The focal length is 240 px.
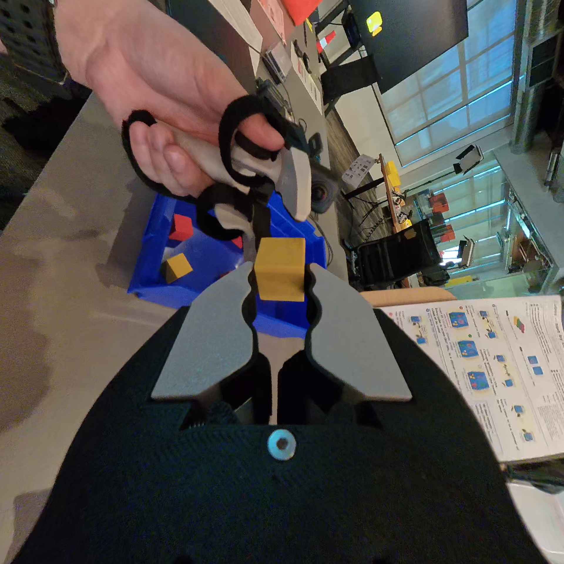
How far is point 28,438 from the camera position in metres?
0.183

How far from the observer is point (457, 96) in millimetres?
4542

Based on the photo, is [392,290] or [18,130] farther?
[18,130]

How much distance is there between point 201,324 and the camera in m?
0.086

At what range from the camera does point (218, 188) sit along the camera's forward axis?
0.181 m

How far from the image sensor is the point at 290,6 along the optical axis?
1233 mm

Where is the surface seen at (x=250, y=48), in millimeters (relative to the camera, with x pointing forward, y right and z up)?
(731, -97, 721)

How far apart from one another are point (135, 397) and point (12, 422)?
216mm

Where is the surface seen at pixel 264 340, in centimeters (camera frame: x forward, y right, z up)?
(42.0, -3.0, -10.4)

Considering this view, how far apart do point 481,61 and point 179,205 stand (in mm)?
6283

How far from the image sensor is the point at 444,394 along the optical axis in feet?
0.209

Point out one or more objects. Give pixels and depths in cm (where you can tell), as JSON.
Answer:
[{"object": "yellow cube", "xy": [177, 267], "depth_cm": 29.1}, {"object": "grey table", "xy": [61, 305], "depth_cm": 21.7}, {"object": "red cube", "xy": [181, 227], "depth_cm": 31.1}, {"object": "blue bin", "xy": [152, 283]}, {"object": "printed sheet", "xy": [476, 366], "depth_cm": 45.4}]

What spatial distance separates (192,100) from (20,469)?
293mm

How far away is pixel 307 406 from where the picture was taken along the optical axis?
0.371 meters

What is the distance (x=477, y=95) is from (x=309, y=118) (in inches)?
226.52

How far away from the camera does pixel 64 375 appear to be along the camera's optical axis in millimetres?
208

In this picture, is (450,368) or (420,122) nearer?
(450,368)

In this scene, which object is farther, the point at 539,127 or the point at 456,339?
the point at 539,127
